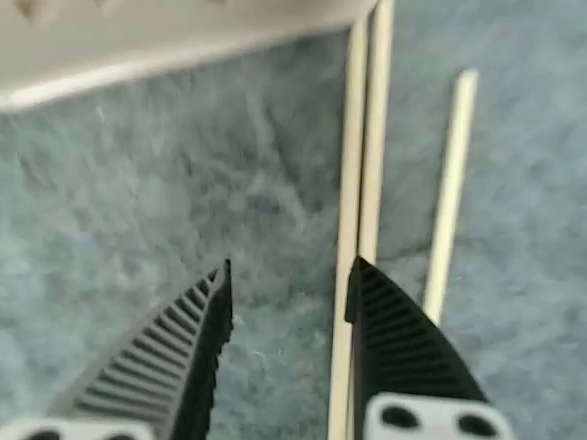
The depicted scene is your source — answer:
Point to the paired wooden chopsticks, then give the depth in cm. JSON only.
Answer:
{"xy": [362, 156], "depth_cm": 15.7}

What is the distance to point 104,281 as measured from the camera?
15.1cm

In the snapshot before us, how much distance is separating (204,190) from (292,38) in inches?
2.36

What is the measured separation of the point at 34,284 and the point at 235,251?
6.8 cm

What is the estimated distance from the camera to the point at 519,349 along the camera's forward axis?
0.162m

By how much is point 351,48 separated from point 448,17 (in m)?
0.038

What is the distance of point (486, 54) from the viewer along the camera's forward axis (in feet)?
0.538

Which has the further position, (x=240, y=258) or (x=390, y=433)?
(x=240, y=258)

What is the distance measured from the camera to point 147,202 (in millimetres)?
153

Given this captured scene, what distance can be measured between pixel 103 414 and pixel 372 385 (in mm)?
48

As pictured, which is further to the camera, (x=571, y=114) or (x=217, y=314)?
(x=571, y=114)

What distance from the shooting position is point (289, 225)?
0.156 meters

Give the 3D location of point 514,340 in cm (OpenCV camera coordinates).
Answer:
(7.8, 4.2, 16.2)

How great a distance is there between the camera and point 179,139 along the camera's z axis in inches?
6.06

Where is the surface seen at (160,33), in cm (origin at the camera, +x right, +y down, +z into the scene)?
(-3.7, -5.1, 12.4)

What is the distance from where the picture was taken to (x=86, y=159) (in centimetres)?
15.2

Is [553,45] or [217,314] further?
[553,45]

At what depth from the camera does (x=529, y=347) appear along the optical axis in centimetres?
16.2
